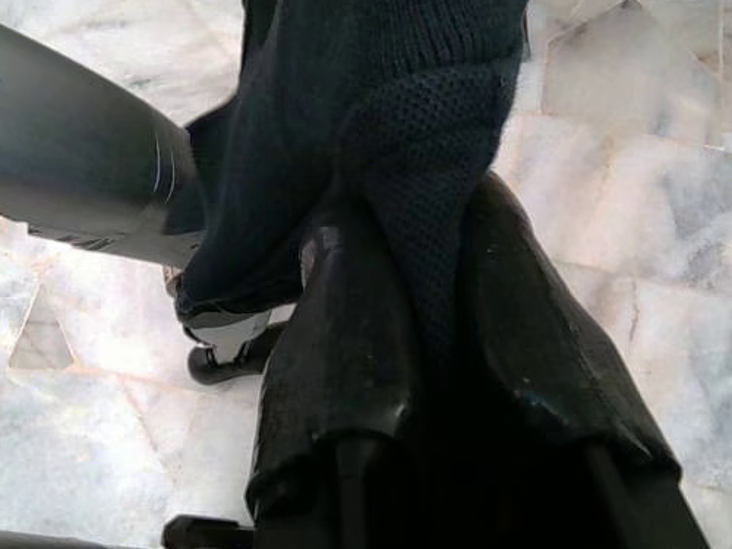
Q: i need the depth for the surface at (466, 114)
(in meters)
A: Estimated at 0.061 m.
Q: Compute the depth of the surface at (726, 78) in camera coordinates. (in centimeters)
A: About 103.7 cm.
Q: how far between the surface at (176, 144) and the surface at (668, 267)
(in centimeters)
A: Just about 81.6 cm.
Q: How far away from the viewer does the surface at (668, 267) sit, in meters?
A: Roughly 0.912 m.
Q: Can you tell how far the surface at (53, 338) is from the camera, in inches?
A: The camera is 37.1 in from the surface at (53, 338).
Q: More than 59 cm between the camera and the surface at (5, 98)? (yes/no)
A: No.
